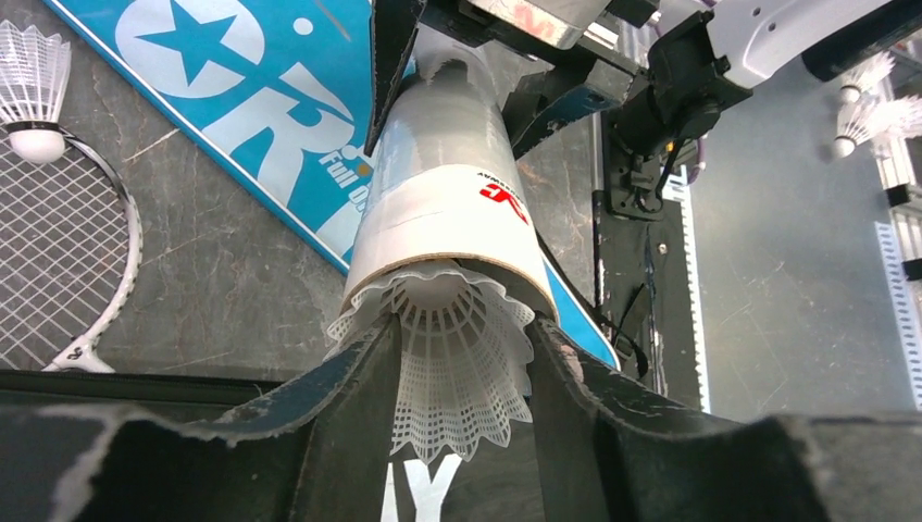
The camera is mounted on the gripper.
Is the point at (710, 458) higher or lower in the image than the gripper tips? lower
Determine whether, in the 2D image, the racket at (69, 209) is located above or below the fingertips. above
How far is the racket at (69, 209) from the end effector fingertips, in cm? 32.6 cm
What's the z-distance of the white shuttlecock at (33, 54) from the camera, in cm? 29.6 cm
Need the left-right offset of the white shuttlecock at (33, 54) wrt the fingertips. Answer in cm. left 27.2 cm
